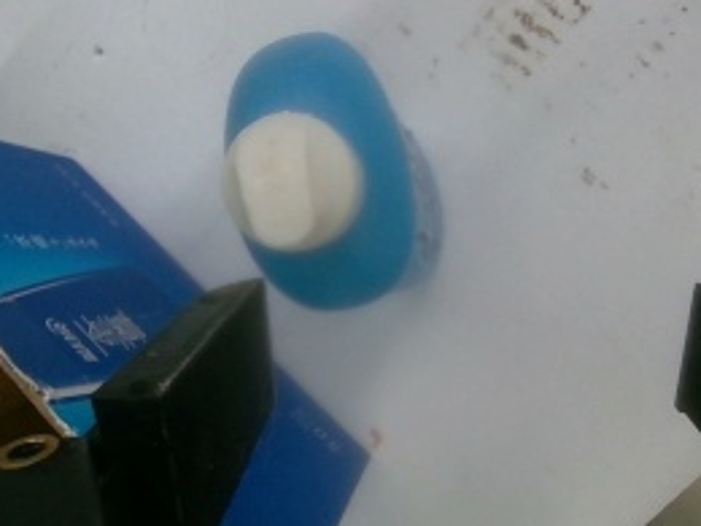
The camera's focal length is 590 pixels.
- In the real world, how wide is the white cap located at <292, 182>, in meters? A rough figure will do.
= 0.03
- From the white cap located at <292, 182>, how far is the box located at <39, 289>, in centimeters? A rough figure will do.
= 14
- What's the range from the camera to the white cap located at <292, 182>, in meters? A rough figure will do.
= 0.13
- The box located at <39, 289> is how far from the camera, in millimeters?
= 216
